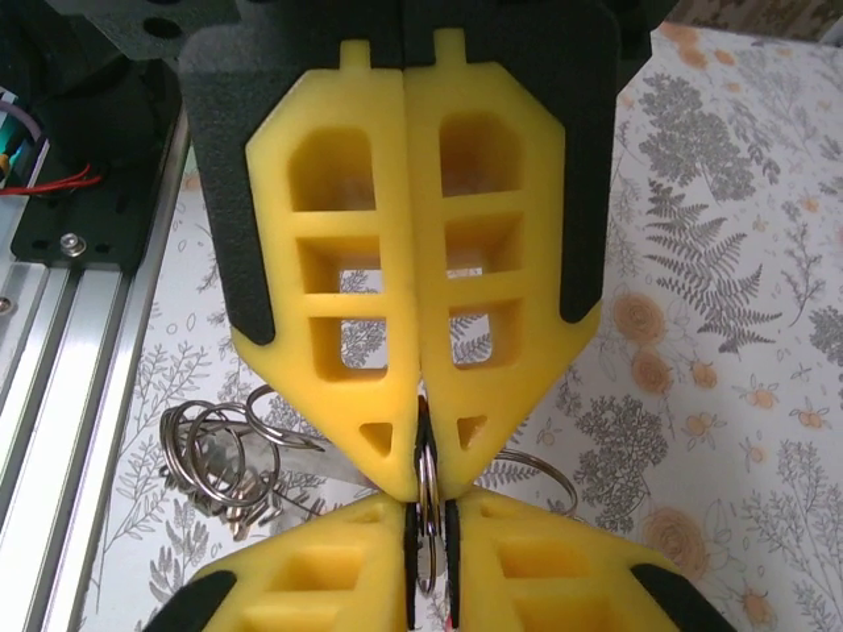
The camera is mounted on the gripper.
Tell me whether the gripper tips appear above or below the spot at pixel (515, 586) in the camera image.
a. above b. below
a.
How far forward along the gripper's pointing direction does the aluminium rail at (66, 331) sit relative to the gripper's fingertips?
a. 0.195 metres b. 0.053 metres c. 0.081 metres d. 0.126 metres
a.
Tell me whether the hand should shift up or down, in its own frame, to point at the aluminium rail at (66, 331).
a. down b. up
a.
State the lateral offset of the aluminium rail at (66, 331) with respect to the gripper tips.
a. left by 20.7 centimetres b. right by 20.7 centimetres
a.
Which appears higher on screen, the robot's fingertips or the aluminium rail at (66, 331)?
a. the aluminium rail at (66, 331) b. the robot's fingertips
a.
